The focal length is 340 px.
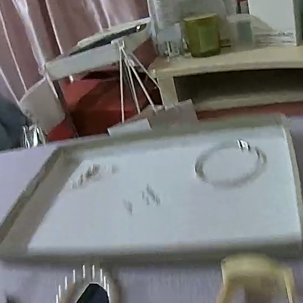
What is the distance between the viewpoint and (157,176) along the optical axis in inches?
14.46

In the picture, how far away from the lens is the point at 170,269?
0.25 metres

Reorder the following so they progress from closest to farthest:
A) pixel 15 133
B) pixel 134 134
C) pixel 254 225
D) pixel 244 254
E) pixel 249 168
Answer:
pixel 244 254, pixel 254 225, pixel 249 168, pixel 134 134, pixel 15 133

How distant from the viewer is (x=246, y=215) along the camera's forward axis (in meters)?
0.28

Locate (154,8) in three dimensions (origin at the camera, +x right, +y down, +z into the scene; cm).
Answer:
(-0.5, -32.9, 73.1)

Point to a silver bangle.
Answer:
(231, 167)

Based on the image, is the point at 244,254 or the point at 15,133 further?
the point at 15,133

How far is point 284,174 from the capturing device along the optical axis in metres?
0.30

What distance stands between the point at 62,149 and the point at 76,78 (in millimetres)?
596

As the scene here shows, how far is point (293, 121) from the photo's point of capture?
392mm

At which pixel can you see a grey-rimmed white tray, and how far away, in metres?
(166,248), 0.237 metres

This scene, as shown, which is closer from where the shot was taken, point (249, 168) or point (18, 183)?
point (249, 168)

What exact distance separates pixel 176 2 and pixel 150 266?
0.65 m

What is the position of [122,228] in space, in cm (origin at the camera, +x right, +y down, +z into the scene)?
(-2.8, 7.1, 31.2)

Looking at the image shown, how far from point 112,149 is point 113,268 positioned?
195 millimetres

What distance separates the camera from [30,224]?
14.24 inches

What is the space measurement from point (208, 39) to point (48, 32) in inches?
25.31

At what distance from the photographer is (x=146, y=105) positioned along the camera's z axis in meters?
0.80

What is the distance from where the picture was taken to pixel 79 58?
739 millimetres

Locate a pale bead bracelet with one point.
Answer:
(86, 281)
